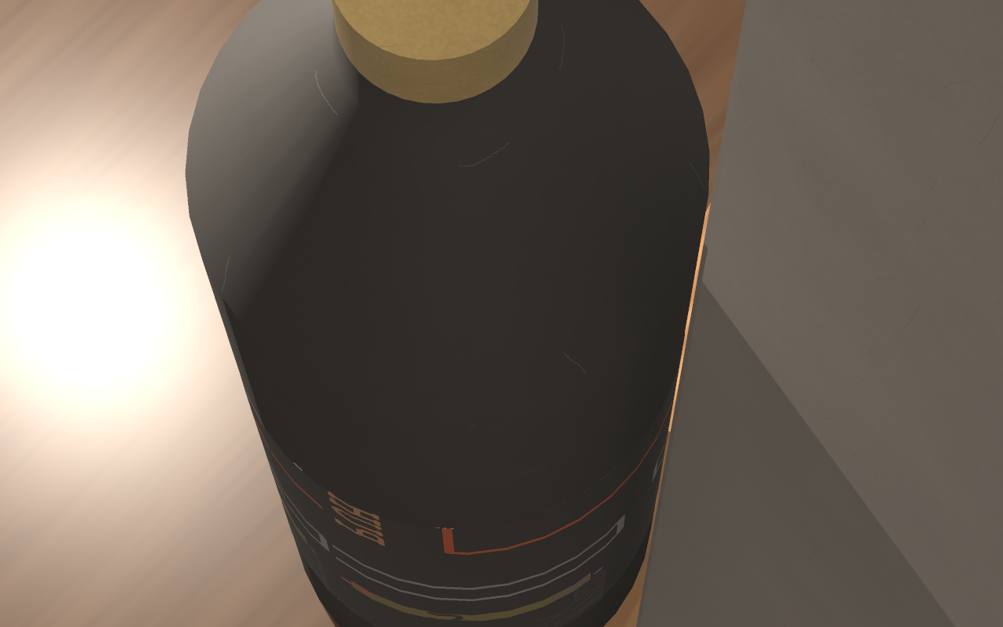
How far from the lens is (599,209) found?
0.448 metres

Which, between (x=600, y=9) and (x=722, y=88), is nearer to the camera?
(x=600, y=9)

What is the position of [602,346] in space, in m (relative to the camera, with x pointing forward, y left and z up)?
(0.464, -0.017, -0.005)

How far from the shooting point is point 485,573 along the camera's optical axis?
22.61 inches

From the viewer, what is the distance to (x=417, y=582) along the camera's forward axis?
0.586 metres

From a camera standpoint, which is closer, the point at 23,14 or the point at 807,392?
the point at 807,392

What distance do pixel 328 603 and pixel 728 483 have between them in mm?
230

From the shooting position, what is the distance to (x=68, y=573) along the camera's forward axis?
0.695 m

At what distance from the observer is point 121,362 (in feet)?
2.334

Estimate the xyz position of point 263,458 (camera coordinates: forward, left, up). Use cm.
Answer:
(70.3, 5.9, -3.6)

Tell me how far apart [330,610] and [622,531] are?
10.7 centimetres

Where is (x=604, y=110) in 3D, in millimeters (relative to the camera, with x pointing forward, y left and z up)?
(443, -16, 32)

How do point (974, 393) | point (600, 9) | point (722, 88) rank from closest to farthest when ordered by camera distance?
point (974, 393) < point (600, 9) < point (722, 88)

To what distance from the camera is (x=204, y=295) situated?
28.22 inches

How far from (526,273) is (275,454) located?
0.128 m

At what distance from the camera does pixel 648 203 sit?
45.8cm

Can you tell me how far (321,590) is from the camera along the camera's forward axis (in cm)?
66.8

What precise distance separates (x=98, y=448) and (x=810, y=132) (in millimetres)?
412

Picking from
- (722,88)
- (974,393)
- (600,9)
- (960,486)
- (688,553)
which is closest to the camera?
(974,393)

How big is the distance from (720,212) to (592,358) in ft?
0.321

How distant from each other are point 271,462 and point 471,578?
0.156ft

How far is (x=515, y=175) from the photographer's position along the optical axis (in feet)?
1.417
